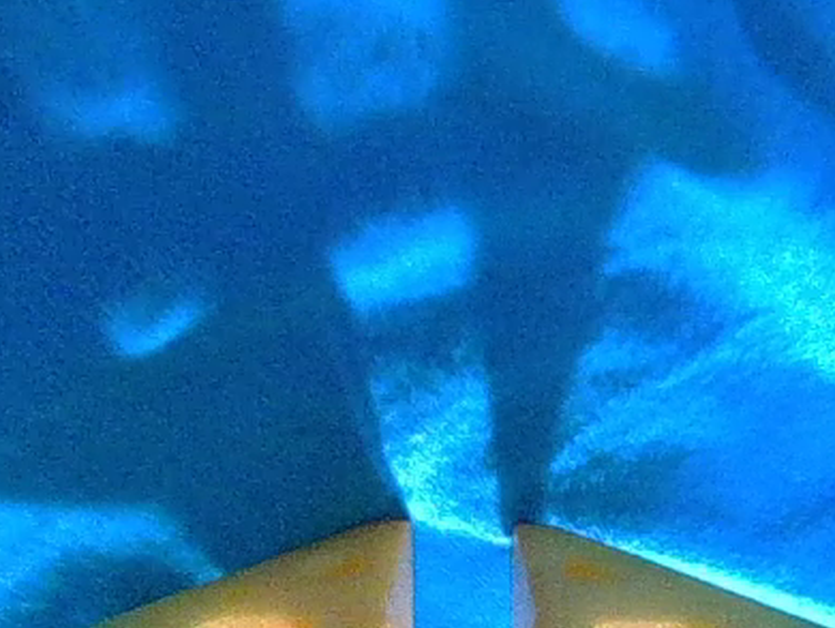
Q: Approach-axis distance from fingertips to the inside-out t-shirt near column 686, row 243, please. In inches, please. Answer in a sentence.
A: Only counting the approach direction, the inside-out t-shirt near column 686, row 243 is forward of the fingertip plane by 0.2 inches.
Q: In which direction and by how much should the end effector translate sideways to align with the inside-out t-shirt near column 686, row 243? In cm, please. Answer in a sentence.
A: Measured left/right from the fingertips, the inside-out t-shirt near column 686, row 243 sits 2.2 centimetres right.
